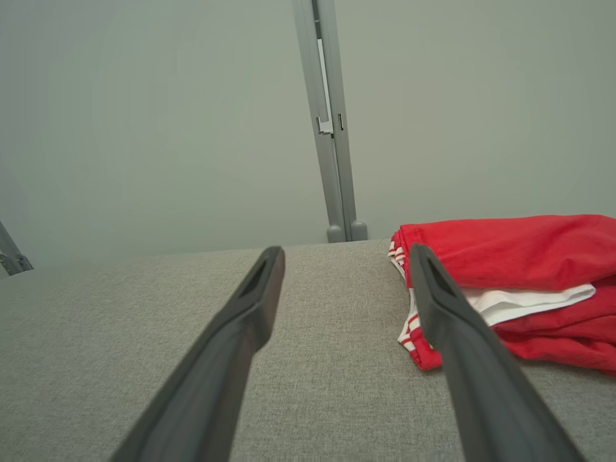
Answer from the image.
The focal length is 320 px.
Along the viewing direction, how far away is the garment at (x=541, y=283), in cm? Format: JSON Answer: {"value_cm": 22.0}
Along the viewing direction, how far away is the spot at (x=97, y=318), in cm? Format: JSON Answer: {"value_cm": 36.2}
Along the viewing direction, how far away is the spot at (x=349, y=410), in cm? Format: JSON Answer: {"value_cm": 21.6}
